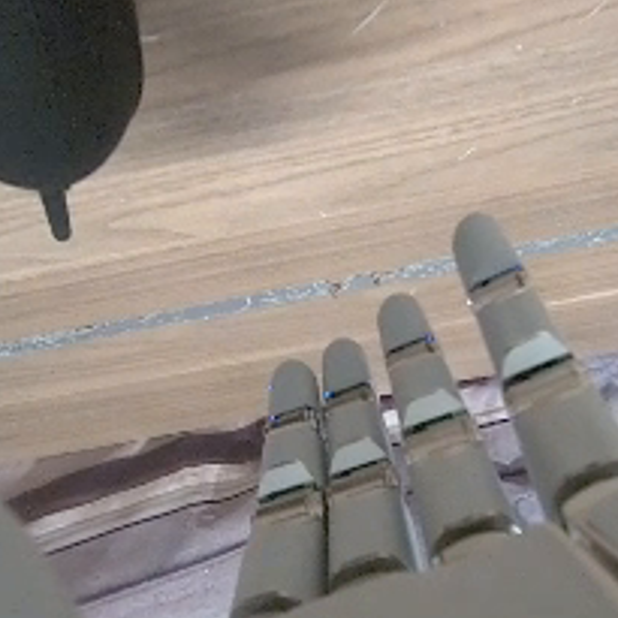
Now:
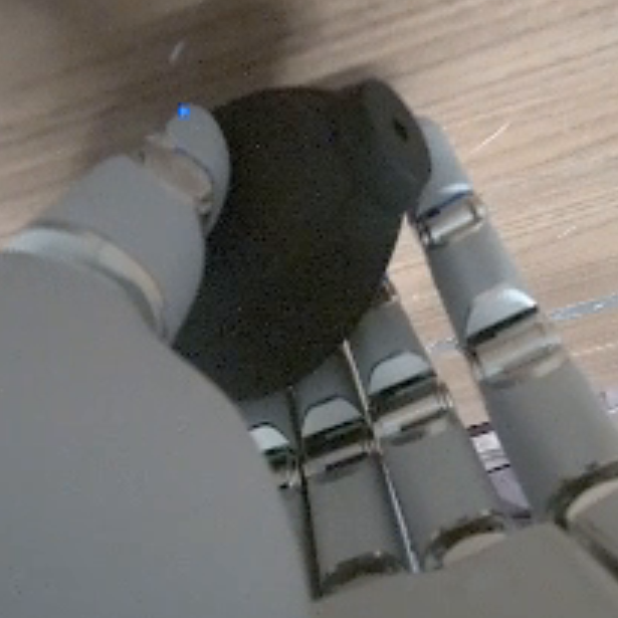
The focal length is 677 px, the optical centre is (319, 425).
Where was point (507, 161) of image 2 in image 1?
[389, 54]
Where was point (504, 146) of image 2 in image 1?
[383, 33]
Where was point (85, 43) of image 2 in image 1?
out of view
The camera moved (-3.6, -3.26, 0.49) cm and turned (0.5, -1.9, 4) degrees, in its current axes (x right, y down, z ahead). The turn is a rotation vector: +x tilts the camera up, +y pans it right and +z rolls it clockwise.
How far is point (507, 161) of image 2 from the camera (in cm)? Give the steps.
In image 1: (389, 54)
Lens distortion: small, but non-square pixels can throw off triangulation
Depth ≈ 20.7 cm
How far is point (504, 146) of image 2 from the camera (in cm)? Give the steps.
In image 1: (383, 33)
Lens distortion: small, but non-square pixels can throw off triangulation
Depth ≈ 19.9 cm
